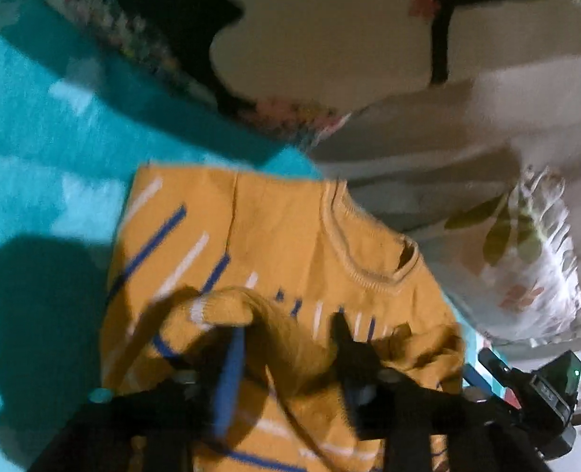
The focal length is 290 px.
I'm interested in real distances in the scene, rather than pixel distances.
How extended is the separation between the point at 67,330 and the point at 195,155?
142 mm

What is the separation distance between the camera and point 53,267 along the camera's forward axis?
0.119 m

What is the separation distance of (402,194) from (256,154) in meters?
0.195

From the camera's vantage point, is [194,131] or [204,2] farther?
[194,131]

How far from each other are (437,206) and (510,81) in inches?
6.73

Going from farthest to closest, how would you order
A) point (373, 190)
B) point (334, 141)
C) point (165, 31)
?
1. point (373, 190)
2. point (334, 141)
3. point (165, 31)

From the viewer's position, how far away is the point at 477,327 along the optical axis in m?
0.418

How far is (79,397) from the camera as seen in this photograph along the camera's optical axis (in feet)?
0.355

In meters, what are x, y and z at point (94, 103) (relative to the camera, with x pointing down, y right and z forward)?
(-0.092, -0.133, 0.150)

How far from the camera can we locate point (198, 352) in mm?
110

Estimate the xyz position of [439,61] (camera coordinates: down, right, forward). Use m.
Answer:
(-0.082, 0.070, 0.105)

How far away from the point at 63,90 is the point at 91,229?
10.7 centimetres

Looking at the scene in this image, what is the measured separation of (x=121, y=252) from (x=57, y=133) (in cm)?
9.5

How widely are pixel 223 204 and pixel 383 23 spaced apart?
0.142 meters

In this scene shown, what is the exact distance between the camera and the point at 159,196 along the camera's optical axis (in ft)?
0.473

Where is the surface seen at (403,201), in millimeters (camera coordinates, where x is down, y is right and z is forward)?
(-43, 138, 336)

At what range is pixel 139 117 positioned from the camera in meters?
0.169

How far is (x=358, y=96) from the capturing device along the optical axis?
159 mm

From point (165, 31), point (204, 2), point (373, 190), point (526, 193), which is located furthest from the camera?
point (373, 190)

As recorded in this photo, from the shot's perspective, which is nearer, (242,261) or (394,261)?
(242,261)

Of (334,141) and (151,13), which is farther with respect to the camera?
(334,141)

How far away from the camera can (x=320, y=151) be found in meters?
0.314

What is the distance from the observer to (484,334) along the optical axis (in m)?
0.444
